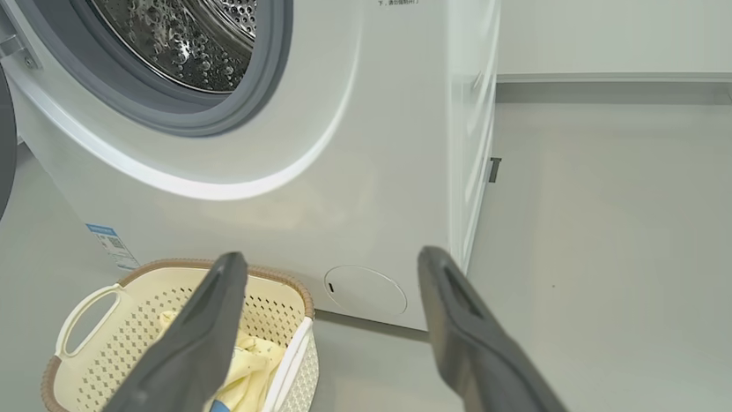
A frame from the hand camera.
Camera distance of pixel [550, 113] in cm?

95.6 centimetres

Range to pixel [379, 207] in cm?

43.7 centimetres

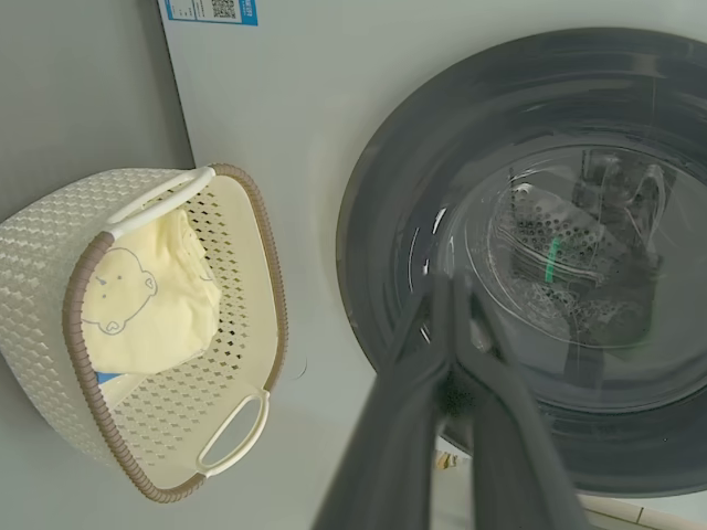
Camera distance of pixel [607, 290] in cm?

52.2 centimetres

Range to pixel [19, 483] in cm?

58.9 centimetres

